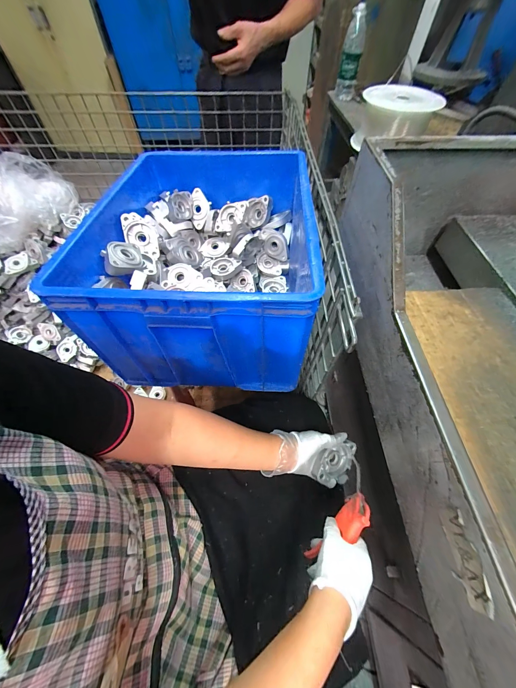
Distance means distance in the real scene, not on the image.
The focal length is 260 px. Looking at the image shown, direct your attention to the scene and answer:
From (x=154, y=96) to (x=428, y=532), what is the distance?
1.293 meters

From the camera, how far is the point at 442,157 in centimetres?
48.2

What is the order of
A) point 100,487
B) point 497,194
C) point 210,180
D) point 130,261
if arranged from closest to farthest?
point 100,487 → point 130,261 → point 497,194 → point 210,180

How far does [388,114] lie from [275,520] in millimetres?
1481

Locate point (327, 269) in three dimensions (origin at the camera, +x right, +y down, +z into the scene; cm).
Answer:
(12.2, -13.2, 45.1)

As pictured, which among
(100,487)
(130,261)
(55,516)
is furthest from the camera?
(130,261)

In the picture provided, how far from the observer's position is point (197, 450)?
14.71 inches

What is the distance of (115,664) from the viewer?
206mm

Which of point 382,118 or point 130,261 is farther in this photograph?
point 382,118

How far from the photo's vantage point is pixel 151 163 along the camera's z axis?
66.1cm

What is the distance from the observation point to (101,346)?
1.544ft

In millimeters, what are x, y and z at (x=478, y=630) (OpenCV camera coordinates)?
(201, 261, 234)

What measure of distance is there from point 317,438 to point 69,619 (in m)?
0.379

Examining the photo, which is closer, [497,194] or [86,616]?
[86,616]

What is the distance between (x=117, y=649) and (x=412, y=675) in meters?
0.618

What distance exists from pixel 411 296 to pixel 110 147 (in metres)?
1.192

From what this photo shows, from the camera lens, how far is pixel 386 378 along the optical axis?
389mm

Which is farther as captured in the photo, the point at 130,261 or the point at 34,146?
the point at 34,146

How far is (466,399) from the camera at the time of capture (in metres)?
0.314

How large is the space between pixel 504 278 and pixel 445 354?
0.798 ft

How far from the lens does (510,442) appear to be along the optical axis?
28.5 centimetres

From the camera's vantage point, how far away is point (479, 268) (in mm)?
485

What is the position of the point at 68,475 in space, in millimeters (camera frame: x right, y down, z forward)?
(-156, 108, 210)
